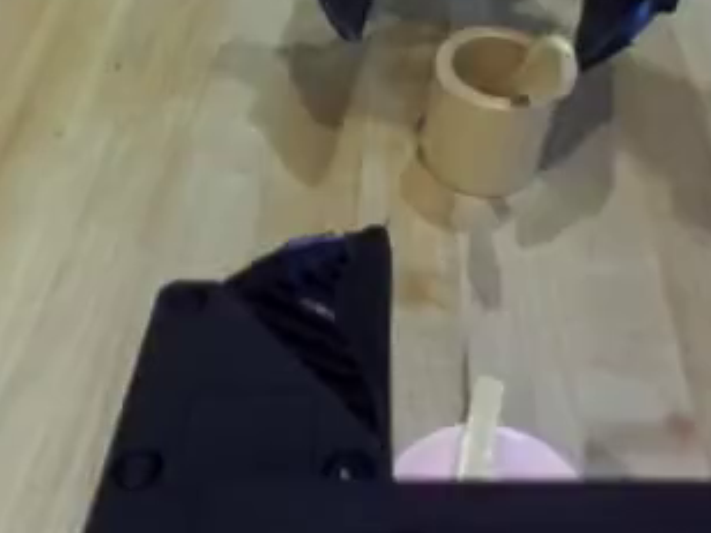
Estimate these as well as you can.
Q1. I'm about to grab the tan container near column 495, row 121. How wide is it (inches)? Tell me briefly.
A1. The tan container near column 495, row 121 measures 2.2 in across.

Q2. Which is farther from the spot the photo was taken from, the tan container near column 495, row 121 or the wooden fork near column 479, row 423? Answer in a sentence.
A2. For the tan container near column 495, row 121 versus the wooden fork near column 479, row 423, the deeper object is the tan container.

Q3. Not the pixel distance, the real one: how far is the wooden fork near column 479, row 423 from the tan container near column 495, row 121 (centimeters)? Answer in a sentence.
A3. The wooden fork near column 479, row 423 and the tan container near column 495, row 121 sit about 13.0 cm from each other.

